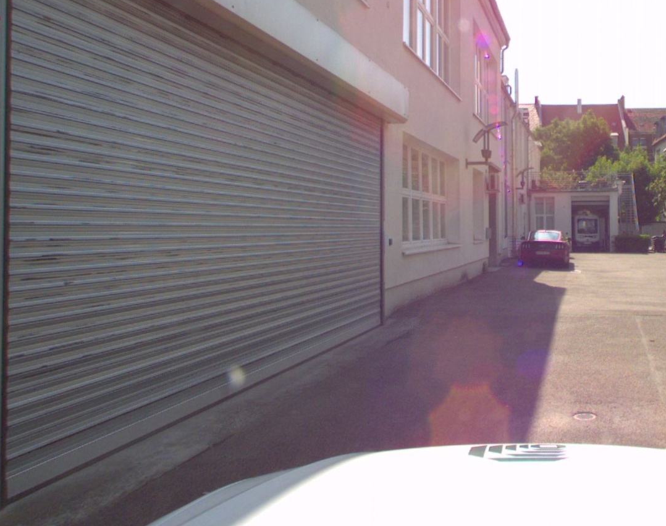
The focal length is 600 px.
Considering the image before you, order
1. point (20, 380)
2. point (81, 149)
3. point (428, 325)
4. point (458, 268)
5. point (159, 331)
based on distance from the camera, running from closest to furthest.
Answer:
1. point (20, 380)
2. point (81, 149)
3. point (159, 331)
4. point (428, 325)
5. point (458, 268)

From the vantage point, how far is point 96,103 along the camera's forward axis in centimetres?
450

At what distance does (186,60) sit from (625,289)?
1057 centimetres

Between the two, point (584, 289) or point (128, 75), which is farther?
point (584, 289)

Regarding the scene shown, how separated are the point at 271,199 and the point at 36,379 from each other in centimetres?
285

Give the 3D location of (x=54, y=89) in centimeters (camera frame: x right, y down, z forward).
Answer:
(-158, -105, 420)

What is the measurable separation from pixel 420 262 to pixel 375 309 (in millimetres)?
2448

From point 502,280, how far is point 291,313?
9.68 metres

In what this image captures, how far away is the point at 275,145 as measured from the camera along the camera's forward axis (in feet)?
21.0

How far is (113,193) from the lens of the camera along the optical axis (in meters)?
4.64

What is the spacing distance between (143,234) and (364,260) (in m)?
4.44

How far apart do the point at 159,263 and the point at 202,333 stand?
762mm

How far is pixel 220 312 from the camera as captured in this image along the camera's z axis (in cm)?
574

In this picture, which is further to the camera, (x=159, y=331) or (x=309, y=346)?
(x=309, y=346)

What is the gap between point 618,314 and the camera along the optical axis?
28.2ft

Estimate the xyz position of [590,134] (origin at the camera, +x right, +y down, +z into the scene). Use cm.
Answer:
(2895, -1427, 6235)

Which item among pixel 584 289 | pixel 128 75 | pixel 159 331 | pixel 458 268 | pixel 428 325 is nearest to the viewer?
pixel 128 75

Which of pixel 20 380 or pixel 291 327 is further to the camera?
pixel 291 327

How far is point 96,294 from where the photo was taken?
4.53 meters

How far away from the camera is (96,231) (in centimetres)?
453

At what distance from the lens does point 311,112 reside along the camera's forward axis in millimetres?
7197

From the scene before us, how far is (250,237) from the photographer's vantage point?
6213mm

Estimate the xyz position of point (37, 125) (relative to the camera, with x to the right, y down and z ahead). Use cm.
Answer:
(-162, -81, 409)
